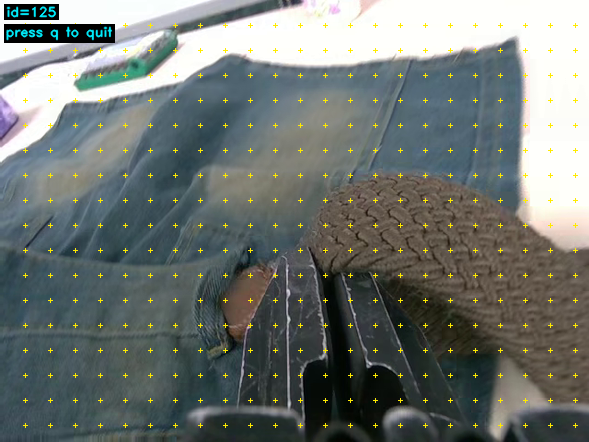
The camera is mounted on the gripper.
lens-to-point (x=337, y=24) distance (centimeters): 39
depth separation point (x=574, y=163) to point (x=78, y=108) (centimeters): 29
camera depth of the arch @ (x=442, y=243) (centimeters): 8
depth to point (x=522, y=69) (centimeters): 24
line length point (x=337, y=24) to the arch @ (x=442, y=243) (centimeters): 38
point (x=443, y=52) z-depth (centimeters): 28
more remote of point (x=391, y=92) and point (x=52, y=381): point (x=391, y=92)
